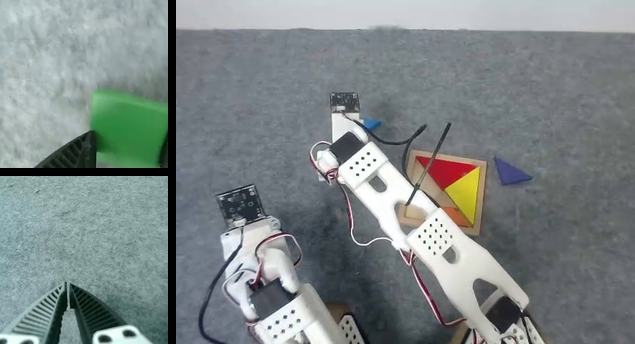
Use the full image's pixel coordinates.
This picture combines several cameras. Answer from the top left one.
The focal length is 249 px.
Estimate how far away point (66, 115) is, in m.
0.123
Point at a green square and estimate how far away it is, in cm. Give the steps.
Position in the image: (129, 122)
Edges: (90, 126), (165, 140)
Span in pixels = √((165 − 90)² + (140 − 126)²) = 76 px
Real span ≈ 3.5 cm
Distance = focal length × real span ÷ span in pixels = 249 × 3.5 ÷ 76 = 11.5 cm
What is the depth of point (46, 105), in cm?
12.4
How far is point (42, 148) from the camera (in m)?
0.129
